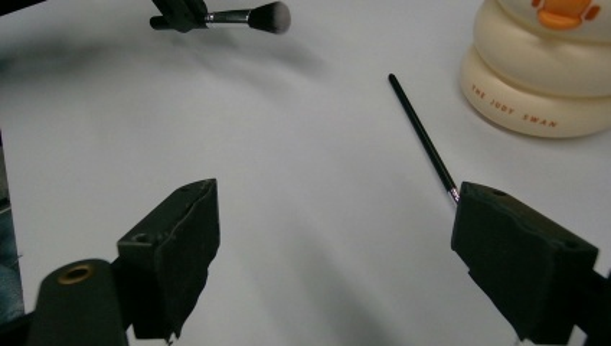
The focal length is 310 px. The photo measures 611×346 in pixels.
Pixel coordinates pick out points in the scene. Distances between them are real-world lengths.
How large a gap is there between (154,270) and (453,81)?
0.243 meters

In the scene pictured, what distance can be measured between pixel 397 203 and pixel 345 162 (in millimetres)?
44

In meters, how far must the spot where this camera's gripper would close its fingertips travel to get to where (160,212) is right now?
0.058

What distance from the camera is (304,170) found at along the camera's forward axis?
20.7 cm

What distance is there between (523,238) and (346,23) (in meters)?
0.290

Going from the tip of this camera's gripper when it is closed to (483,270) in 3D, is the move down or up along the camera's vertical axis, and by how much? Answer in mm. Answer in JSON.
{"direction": "down", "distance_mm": 19}

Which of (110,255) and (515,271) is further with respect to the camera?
(110,255)

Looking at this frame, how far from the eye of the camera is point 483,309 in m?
0.143

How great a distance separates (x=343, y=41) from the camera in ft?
0.958

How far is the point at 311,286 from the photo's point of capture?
0.161 m

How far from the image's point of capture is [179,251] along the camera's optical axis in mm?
70

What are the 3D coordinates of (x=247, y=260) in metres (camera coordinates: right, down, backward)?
(-0.032, 0.049, -0.175)

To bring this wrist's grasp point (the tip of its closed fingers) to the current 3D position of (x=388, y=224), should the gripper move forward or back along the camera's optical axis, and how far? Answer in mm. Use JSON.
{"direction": "forward", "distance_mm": 63}

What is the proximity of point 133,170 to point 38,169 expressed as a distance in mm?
86

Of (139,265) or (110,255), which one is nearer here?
(139,265)

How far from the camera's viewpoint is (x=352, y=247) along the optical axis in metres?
0.171

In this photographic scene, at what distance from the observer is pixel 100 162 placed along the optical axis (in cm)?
24.1

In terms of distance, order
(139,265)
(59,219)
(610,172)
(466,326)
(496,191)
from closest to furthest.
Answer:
(139,265) < (496,191) < (466,326) < (610,172) < (59,219)

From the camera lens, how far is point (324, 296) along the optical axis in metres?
0.157

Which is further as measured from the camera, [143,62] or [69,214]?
[143,62]

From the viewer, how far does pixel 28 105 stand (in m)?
0.300

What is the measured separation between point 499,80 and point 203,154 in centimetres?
20.0

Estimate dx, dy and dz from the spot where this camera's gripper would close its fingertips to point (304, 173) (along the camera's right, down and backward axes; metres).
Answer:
(-0.009, -0.006, -0.093)

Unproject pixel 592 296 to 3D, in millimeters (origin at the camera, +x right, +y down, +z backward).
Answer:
(56, 24, -61)

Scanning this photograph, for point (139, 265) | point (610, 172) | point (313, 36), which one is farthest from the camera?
point (313, 36)

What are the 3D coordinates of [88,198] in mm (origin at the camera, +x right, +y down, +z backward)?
(-153, 18, -220)

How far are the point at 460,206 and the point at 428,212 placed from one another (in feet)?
0.292
